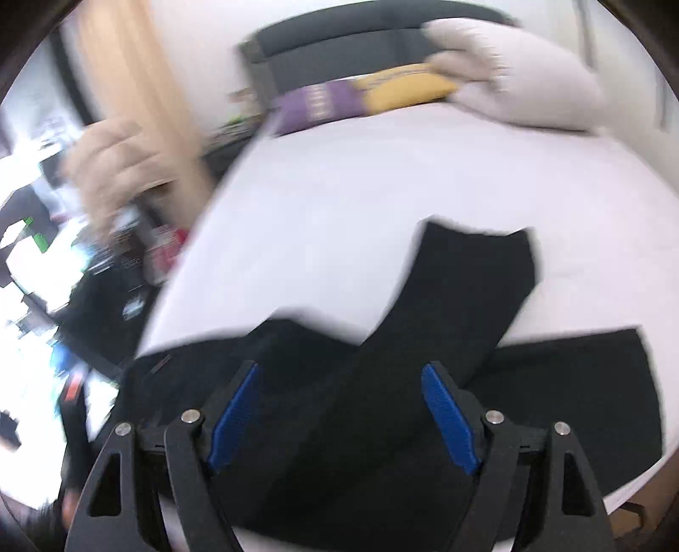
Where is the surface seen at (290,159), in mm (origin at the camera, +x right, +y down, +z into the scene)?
(-131, -354, 618)

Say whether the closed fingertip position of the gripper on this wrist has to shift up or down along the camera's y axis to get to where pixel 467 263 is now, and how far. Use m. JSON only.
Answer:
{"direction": "up", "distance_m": 0.069}

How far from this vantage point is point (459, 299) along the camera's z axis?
24.2 centimetres

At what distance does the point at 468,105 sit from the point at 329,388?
105.1cm

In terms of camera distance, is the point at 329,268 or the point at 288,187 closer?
the point at 329,268

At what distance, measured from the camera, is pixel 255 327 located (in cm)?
28.5

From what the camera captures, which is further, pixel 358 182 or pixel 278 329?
pixel 358 182

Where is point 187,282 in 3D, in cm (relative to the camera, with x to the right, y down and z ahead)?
(-25.8, -1.7, 38.6)

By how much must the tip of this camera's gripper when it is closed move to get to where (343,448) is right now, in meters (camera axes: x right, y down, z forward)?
(0.002, 0.089, 0.054)

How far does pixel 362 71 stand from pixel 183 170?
4.332 ft

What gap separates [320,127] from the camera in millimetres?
785

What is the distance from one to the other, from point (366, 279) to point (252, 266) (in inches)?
6.77

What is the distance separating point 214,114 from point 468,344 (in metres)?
2.165

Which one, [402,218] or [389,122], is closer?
[402,218]

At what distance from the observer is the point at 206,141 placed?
60.78 inches

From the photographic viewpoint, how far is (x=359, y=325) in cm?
26.2

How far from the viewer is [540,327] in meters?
0.204

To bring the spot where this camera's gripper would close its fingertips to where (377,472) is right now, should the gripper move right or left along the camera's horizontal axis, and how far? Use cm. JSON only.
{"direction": "right", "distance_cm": 2.8}

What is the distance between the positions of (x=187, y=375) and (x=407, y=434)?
0.244 metres

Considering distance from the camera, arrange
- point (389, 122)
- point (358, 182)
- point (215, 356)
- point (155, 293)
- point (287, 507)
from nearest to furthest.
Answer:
point (287, 507) < point (215, 356) < point (358, 182) < point (389, 122) < point (155, 293)

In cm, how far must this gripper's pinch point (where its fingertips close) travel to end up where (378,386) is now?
9.5

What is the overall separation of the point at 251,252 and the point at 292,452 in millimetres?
295

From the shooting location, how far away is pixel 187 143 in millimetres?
1307

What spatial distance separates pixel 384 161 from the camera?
483 mm

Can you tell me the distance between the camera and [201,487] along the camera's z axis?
44 millimetres

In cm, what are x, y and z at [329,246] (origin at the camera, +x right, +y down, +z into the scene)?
(-1.5, -6.3, 34.9)

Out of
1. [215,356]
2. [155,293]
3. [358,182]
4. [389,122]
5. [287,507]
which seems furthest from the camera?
[155,293]
